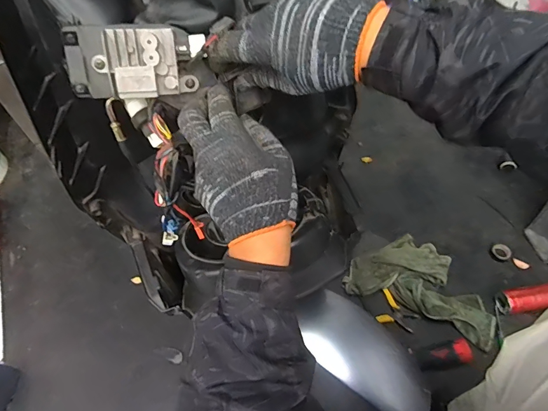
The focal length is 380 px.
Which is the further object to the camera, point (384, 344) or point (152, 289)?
point (384, 344)

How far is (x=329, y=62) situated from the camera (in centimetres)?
32.8

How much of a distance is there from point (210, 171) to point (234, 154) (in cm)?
3.0

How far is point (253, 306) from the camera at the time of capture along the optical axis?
0.327 metres

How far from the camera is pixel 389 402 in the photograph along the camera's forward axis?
1.911ft

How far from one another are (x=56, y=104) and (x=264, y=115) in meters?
0.240

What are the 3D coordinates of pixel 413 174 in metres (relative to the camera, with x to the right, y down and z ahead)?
(0.450, -0.100, 1.226)

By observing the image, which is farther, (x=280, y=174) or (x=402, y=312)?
(x=402, y=312)

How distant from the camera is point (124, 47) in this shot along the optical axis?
0.346m

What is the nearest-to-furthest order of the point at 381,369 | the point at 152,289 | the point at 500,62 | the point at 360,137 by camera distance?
the point at 500,62
the point at 152,289
the point at 381,369
the point at 360,137

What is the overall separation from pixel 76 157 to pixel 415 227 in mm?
952

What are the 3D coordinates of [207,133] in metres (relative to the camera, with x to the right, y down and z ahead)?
(-0.061, -0.066, 0.351)

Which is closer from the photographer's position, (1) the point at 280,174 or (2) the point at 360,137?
(1) the point at 280,174

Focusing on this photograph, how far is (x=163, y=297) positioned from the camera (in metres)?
0.543

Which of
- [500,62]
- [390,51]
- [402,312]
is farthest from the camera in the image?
[402,312]

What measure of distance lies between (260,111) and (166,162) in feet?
0.433

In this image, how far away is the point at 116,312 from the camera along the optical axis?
1.042m

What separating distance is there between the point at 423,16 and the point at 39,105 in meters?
0.393

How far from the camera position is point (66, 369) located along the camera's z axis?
96.8 cm

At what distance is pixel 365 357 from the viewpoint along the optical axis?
615mm

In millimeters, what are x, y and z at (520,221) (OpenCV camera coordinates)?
(717, 47, 1104)

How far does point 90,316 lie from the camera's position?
1.043 meters

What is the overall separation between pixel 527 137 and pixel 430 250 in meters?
0.798
